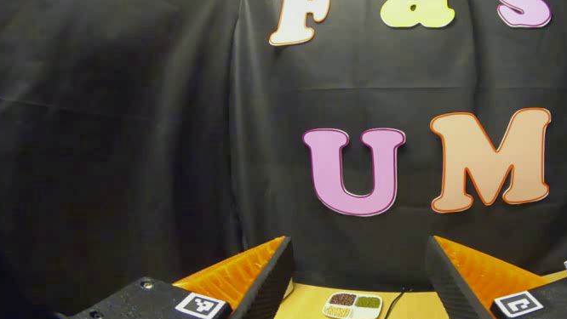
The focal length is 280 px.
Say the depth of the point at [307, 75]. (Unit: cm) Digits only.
79.3
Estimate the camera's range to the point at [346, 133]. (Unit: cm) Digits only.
76.0
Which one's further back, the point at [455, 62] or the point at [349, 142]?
point at [349, 142]
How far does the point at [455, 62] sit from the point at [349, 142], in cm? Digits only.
39.7
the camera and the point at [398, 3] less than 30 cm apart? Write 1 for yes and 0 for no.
0
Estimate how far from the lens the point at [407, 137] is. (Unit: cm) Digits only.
67.4
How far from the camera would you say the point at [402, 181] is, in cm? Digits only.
70.1
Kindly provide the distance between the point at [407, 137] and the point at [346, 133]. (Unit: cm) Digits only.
17.4
